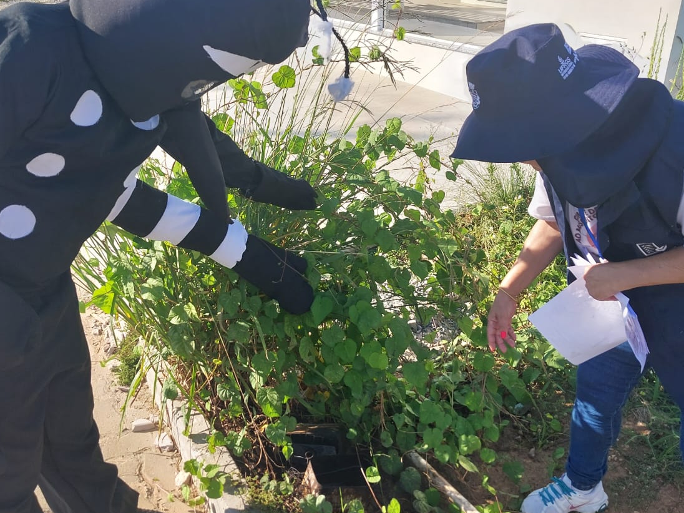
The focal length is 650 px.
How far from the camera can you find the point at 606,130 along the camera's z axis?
126 centimetres

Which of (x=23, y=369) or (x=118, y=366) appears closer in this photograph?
(x=23, y=369)

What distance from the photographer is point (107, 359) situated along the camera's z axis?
2.72 metres

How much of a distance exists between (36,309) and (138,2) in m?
0.69

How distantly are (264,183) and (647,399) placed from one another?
155 cm

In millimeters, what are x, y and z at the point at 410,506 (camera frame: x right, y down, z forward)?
(200, 726, 1906)

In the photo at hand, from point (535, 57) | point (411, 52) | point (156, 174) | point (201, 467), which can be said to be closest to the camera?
point (535, 57)

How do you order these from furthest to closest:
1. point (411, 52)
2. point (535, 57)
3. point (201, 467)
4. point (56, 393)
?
point (411, 52) > point (201, 467) > point (56, 393) > point (535, 57)

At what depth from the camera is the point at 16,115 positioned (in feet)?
3.85

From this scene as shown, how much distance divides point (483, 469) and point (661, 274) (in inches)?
39.6

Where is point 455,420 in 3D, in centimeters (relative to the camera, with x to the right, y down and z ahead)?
(32, 47, 188)

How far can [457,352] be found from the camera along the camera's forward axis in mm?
2236

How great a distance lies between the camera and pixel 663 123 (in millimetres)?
1270

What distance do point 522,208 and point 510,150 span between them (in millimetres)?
2158

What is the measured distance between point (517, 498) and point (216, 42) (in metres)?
1.55

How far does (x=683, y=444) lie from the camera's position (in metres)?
1.57

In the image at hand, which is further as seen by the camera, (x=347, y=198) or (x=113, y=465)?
(x=347, y=198)

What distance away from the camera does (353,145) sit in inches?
91.4

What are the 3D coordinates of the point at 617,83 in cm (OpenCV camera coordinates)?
(52, -33, 124)

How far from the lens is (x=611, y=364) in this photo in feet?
5.67

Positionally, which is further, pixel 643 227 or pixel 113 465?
pixel 113 465

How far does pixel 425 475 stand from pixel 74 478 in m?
0.97

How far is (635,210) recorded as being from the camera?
1.33 m
